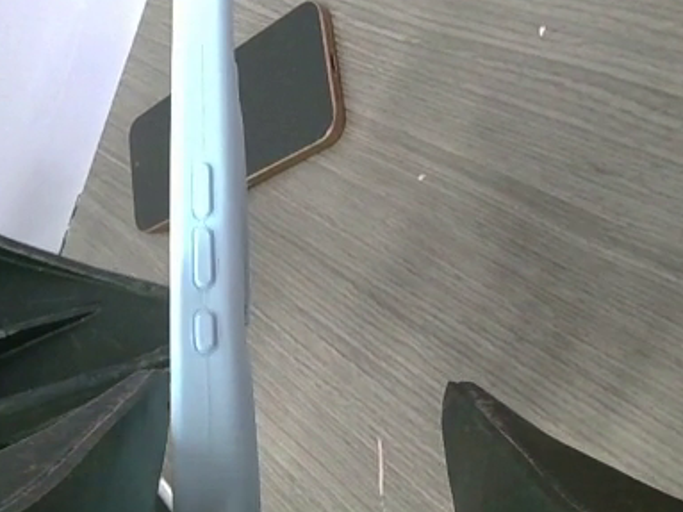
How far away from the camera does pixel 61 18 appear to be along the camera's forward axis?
49.4 centimetres

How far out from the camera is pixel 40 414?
174 mm

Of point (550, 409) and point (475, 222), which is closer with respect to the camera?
point (550, 409)

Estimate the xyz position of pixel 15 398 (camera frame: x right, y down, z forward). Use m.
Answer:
(-0.082, 0.036, 0.169)

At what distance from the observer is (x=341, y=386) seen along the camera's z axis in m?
0.315

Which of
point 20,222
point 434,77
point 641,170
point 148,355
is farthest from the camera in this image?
point 20,222

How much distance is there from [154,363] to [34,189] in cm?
40.7

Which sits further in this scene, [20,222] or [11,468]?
[20,222]

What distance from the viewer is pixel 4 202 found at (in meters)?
0.527

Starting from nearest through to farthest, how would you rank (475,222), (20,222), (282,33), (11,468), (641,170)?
(11,468), (641,170), (475,222), (282,33), (20,222)

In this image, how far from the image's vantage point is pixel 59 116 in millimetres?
525

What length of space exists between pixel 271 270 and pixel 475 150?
0.122 m

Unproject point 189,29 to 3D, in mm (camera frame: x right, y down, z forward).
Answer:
(-31, -46, 144)

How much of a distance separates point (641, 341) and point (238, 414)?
0.167m

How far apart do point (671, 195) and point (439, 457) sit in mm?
129

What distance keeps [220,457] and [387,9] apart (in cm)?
26.3

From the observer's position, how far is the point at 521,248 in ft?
0.877

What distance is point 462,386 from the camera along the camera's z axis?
137 millimetres

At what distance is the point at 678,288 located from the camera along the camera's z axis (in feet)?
0.751

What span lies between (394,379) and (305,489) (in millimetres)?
73

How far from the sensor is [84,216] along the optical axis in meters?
0.486

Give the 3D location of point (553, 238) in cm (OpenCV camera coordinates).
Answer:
(7.8, -0.6, 26.0)

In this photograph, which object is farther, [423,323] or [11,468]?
[423,323]
